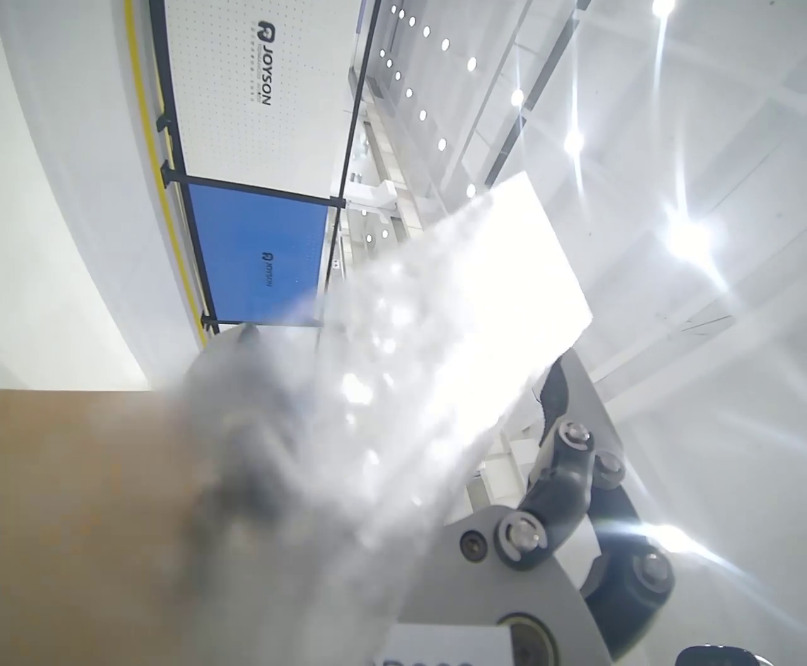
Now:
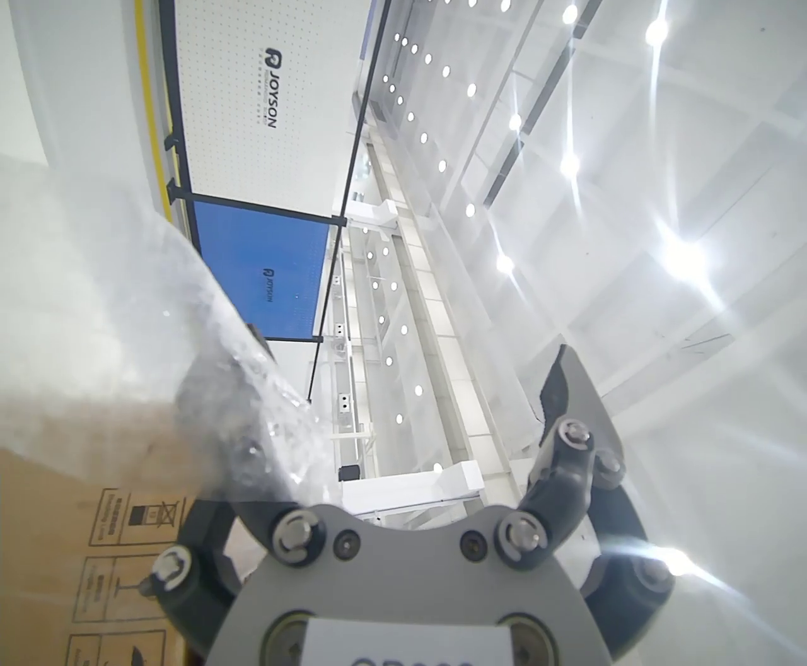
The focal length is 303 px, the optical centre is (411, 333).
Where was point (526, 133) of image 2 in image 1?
[529, 109]
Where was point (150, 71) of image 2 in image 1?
[139, 49]
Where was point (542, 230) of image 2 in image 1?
[544, 210]
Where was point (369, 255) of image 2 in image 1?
[368, 238]
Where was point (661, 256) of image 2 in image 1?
[664, 236]
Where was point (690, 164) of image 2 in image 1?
[695, 142]
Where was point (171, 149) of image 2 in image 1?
[164, 130]
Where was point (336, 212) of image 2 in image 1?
[335, 193]
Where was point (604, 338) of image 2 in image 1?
[606, 320]
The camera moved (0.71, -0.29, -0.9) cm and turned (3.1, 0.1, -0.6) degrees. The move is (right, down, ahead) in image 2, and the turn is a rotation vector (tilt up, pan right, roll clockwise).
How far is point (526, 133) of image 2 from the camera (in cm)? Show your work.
Match in image 1: (529, 109)
Lens distortion: too large to triangulate
Estimated depth: about 542.1 cm
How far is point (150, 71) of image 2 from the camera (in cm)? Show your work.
Match in image 1: (139, 49)
Lens distortion: too large to triangulate
Estimated depth: about 145.5 cm
